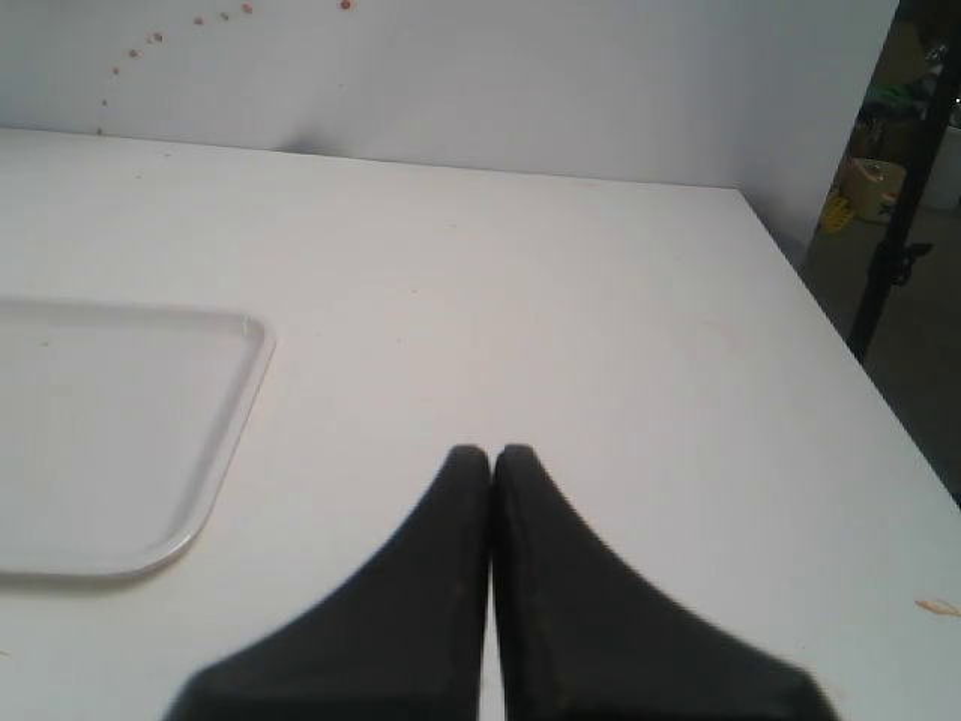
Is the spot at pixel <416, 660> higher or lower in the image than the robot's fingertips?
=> The spot at pixel <416, 660> is lower in the image.
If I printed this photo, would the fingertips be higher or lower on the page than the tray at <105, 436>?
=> The fingertips are lower in the photo.
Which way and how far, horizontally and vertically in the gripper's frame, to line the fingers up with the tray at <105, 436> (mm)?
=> Shift 185 millimeters to the left and 106 millimeters down.
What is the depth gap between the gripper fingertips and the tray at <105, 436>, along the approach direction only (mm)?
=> That'd be 232 millimeters.
